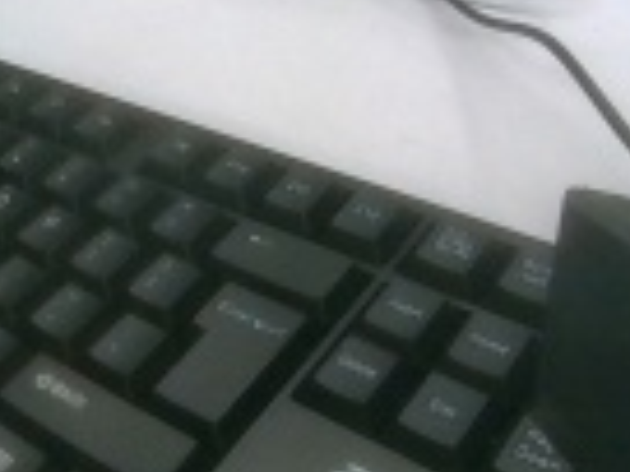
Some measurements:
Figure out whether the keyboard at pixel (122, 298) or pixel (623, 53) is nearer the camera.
The keyboard at pixel (122, 298) is in front.
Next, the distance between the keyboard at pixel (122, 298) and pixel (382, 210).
Approximately 6.4 cm.
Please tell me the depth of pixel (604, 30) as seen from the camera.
I'd say 33.2 cm.
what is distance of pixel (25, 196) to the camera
Estimated at 25.4 cm.
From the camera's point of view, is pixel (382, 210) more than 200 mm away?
yes
